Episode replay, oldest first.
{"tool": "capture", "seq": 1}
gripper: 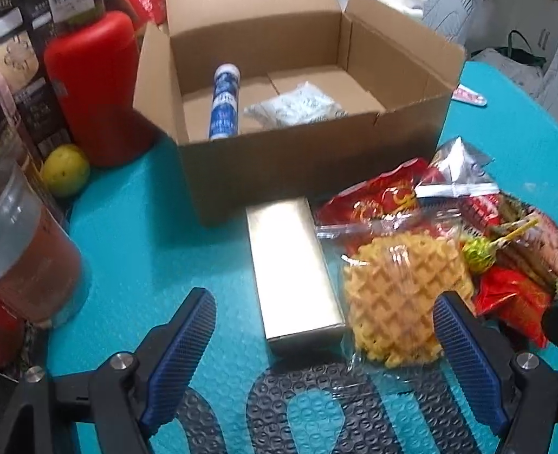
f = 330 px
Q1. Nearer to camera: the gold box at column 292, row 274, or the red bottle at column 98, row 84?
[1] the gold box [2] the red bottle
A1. [1] the gold box

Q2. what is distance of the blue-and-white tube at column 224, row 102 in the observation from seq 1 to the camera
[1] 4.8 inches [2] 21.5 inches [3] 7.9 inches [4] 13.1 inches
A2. [4] 13.1 inches

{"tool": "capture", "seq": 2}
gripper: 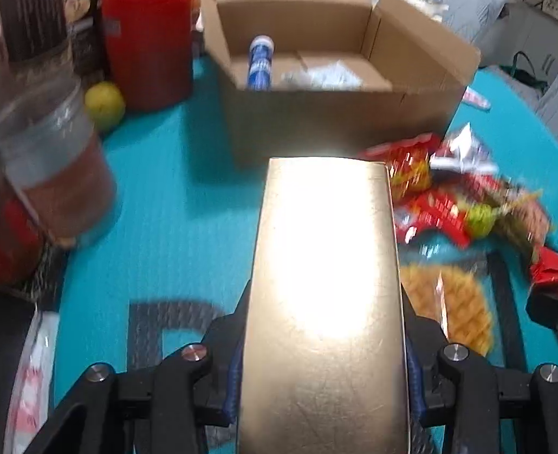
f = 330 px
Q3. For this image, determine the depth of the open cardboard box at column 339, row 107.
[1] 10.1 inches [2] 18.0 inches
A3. [1] 10.1 inches

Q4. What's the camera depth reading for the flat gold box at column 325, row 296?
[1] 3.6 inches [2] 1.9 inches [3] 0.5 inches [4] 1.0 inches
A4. [1] 3.6 inches

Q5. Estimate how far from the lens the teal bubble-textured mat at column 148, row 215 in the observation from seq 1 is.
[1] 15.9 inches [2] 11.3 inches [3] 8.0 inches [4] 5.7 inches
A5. [2] 11.3 inches

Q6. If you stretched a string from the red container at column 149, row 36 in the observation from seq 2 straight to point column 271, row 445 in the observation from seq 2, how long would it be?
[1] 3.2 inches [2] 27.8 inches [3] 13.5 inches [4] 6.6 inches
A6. [3] 13.5 inches

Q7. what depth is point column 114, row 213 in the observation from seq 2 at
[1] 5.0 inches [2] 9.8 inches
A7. [2] 9.8 inches

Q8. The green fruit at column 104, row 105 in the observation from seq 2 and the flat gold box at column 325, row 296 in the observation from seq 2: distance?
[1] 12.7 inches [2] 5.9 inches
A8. [1] 12.7 inches

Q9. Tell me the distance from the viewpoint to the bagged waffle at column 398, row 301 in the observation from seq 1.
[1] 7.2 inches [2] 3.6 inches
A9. [1] 7.2 inches

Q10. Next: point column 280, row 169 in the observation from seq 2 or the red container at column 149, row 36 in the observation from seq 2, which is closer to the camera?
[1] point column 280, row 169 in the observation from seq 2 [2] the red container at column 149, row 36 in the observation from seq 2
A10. [1] point column 280, row 169 in the observation from seq 2

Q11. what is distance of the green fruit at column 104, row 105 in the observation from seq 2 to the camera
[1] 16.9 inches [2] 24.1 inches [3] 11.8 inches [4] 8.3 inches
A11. [3] 11.8 inches

